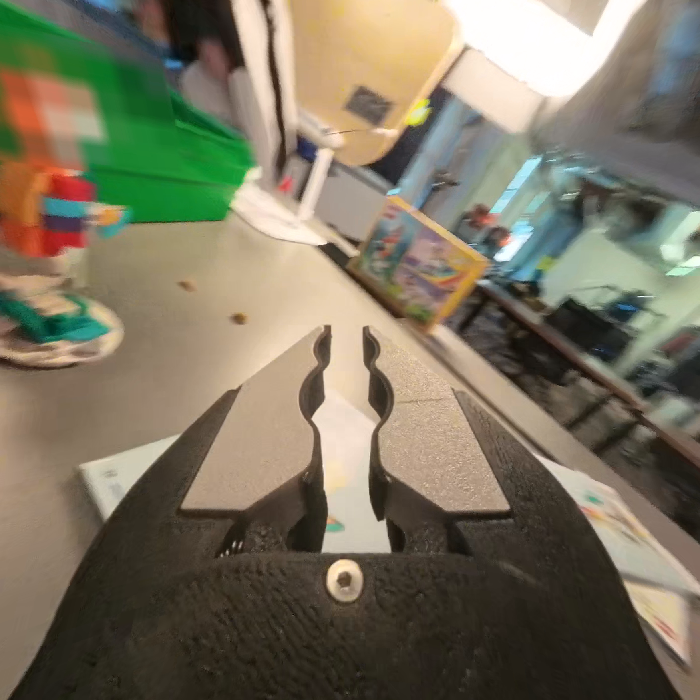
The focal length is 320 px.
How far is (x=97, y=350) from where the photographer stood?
179mm

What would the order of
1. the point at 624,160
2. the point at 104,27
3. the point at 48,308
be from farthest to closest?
the point at 624,160
the point at 104,27
the point at 48,308

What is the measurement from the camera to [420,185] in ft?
16.18

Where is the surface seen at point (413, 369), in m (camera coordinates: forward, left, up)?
(0.104, -0.020, -0.007)

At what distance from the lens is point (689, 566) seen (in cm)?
37.5

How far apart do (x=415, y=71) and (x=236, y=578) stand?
23.53 inches

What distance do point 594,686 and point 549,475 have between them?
0.04 meters

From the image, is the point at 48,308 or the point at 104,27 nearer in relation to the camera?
the point at 48,308

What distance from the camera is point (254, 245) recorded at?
446 mm

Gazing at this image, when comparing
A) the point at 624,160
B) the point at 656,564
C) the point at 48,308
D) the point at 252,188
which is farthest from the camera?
the point at 624,160

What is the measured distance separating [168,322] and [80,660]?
22.3cm

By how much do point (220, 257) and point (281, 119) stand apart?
0.16m

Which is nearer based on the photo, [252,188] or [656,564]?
[656,564]

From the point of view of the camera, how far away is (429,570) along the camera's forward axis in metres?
0.05

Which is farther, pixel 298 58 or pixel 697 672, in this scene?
pixel 298 58

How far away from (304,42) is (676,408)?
6.47 meters

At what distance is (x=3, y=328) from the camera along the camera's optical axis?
160 millimetres

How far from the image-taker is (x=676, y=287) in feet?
15.53

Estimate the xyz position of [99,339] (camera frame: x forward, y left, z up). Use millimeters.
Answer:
(185, 144, 6)

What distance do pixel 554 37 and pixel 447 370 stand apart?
0.44 m

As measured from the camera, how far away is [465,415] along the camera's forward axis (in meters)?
0.09

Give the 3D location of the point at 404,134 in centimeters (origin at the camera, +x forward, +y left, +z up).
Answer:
(202.3, -33.7, 132.1)

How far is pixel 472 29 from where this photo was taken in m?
0.57
